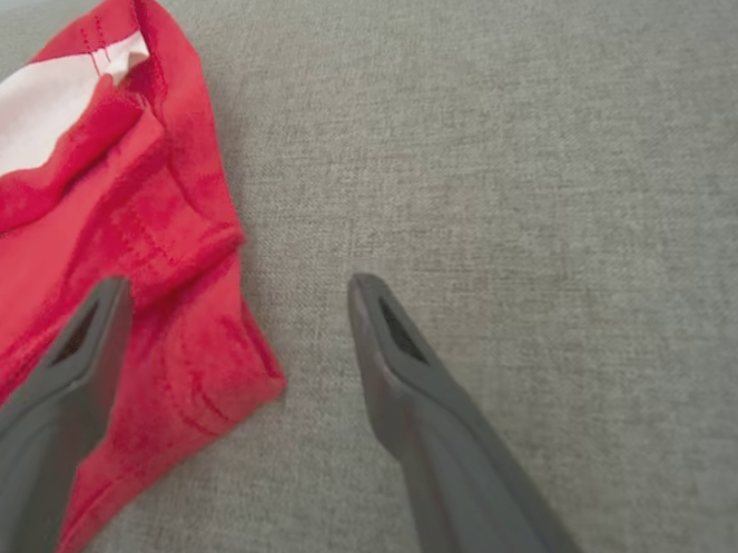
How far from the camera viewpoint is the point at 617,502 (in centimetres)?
8.9

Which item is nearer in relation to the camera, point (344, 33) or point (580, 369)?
point (580, 369)

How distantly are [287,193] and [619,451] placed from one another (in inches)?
2.94

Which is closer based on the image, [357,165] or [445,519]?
[445,519]

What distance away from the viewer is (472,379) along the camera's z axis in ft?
0.321

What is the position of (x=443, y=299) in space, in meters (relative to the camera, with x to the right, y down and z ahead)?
(0.013, 0.004, 0.105)

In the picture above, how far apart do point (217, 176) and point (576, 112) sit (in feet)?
0.259

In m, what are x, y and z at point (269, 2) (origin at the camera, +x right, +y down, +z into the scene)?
(-0.029, -0.083, 0.158)

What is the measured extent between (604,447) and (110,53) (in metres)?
0.144

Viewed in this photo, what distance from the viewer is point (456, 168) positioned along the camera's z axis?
0.390 ft

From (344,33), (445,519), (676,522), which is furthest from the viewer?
(344,33)

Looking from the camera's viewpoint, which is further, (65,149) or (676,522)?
(65,149)

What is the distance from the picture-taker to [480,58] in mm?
136

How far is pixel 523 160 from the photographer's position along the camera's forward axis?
0.391 ft

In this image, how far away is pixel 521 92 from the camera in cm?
12.9

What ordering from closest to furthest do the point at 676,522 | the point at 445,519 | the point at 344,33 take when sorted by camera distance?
1. the point at 445,519
2. the point at 676,522
3. the point at 344,33

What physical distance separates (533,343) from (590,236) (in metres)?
0.024

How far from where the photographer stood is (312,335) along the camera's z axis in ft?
0.337

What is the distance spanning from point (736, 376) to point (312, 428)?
0.067 meters

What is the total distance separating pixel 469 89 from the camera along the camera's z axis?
0.131m

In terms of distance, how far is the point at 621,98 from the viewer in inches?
4.97

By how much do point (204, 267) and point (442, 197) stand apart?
51mm

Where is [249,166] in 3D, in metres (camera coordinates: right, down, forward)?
(-0.027, -0.026, 0.123)
